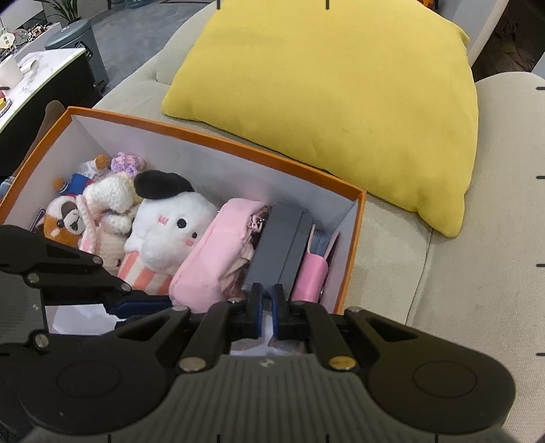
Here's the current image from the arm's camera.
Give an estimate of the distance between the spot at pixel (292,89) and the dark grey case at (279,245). 7.5 inches
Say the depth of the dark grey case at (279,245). 7.4 inches
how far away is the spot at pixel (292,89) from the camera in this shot 10.4 inches
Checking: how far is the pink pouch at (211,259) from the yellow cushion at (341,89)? 9.2 inches
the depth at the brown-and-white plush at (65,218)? 7.6 inches
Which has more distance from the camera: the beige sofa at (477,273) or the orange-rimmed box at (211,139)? the beige sofa
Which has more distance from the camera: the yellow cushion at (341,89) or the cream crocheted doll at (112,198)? the yellow cushion
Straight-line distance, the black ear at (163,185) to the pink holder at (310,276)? 5.2 inches
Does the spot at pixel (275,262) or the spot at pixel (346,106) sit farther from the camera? the spot at pixel (346,106)
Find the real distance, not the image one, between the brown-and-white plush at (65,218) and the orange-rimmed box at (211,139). 6.7 inches
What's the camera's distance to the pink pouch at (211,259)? 6.7 inches
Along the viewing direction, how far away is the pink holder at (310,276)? 6.9 inches
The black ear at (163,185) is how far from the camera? 7.4 inches
